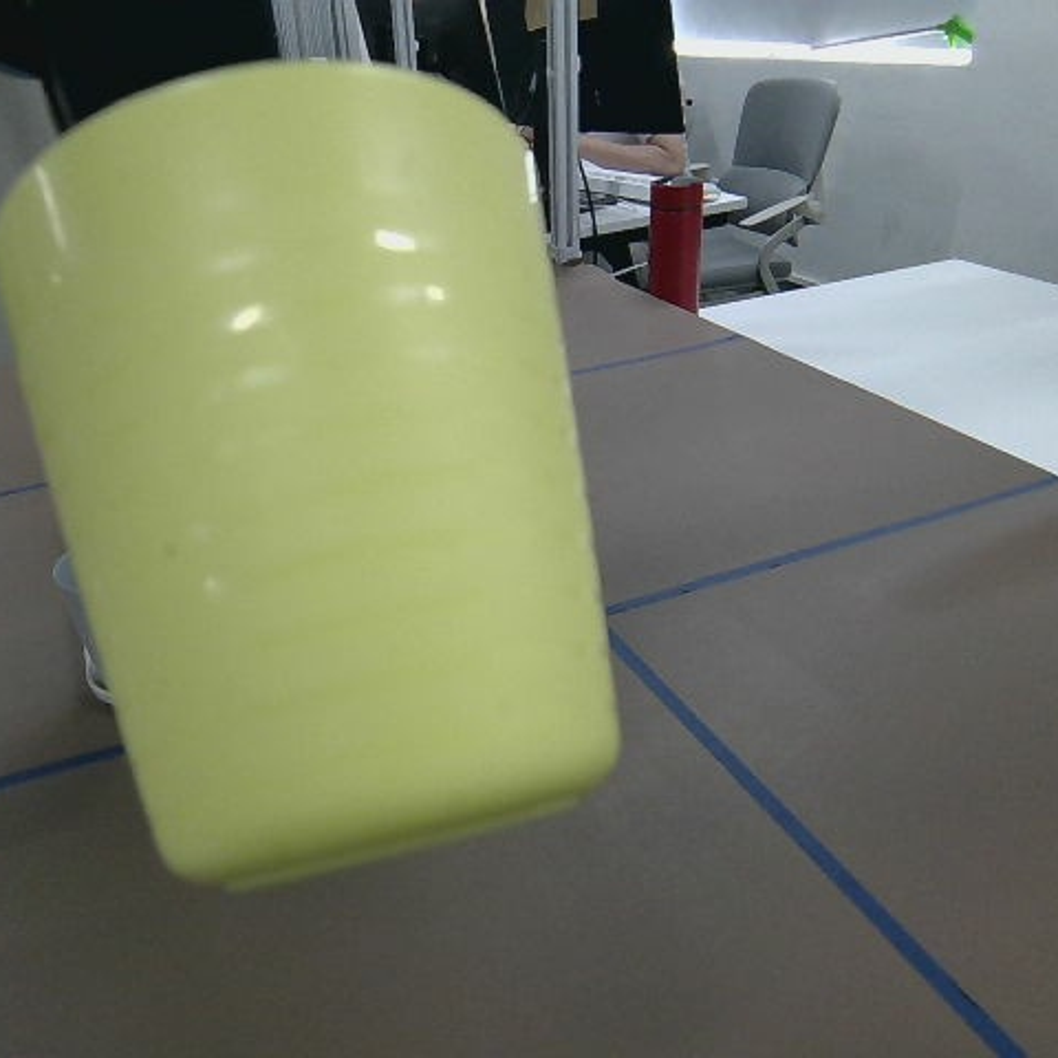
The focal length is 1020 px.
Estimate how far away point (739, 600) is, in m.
0.659
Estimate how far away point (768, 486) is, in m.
0.795
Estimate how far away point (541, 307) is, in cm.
15.7
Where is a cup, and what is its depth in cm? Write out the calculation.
Pixel: (309, 439)
Edges: (231, 68), (408, 848)
Apparent span = √((408 − 231)² + (848 − 68)²) = 800 px
Real span ≈ 10.4 cm
Distance from the camera = focal length × real span / apparent span = 1020 × 10.4 / 800 = 13.3 cm
